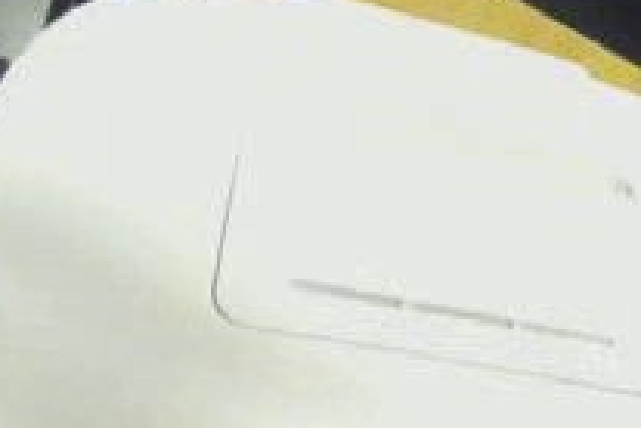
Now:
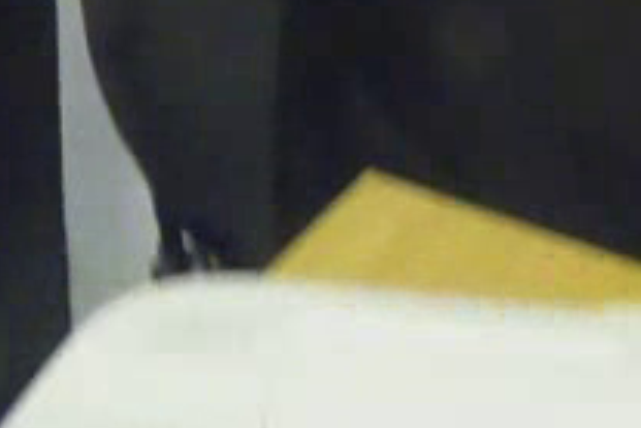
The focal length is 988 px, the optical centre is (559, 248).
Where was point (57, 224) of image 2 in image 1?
out of view
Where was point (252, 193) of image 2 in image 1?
out of view
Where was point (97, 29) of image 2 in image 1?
out of view
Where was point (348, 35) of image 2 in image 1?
out of view
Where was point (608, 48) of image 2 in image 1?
out of view
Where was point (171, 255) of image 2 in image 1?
out of view
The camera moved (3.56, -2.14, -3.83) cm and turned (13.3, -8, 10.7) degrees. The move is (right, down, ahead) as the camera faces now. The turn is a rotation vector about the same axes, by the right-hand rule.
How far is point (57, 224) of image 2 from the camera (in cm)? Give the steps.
Match in image 1: out of view, so can't triangulate
Depth by eye ≈ 107.4 cm
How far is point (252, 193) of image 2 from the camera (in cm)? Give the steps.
Match in image 1: out of view, so can't triangulate
Depth by eye ≈ 104.0 cm
